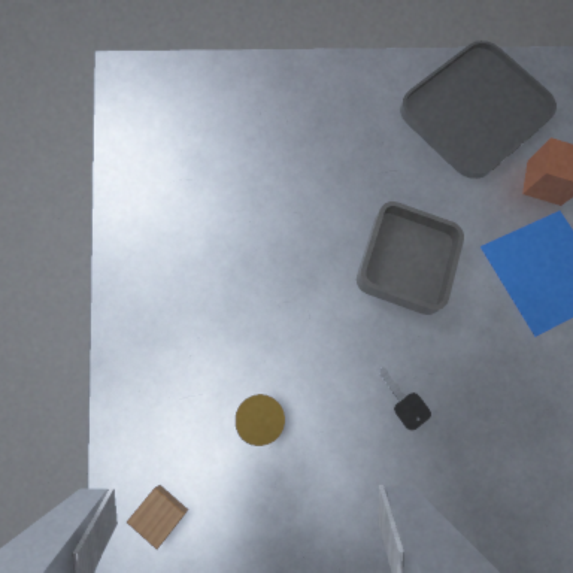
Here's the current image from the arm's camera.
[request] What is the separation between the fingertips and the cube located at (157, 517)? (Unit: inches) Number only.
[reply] 12.4
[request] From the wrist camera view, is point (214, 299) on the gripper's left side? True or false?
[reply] True
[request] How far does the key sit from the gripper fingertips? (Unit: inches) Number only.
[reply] 14.6
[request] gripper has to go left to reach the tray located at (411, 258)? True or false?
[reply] False
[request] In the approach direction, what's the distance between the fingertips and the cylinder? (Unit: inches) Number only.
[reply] 10.5
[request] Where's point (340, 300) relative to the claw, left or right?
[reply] right
